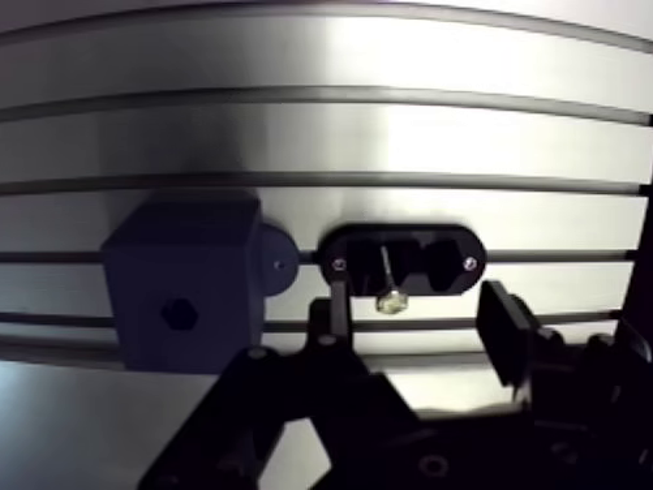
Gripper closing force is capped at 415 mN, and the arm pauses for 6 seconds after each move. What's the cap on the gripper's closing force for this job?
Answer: The gripper's closing force is capped at 415 mN.
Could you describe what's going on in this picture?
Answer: A robot gripper with dark jaws reaches over a shiny metal surface with long parallel grooves. A blue block with a dark hole in its face sits on the left, next to a black rounded plate with screws at its ends. A small bolt-like metal piece is near the gripper's jaws.
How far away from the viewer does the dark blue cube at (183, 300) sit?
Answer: about 24.3 cm
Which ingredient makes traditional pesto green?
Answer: Fresh basil.
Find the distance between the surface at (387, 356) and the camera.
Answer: about 34.0 cm
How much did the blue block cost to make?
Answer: The photo can't tell me what the blue block cost.
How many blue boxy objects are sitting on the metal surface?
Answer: Just one.
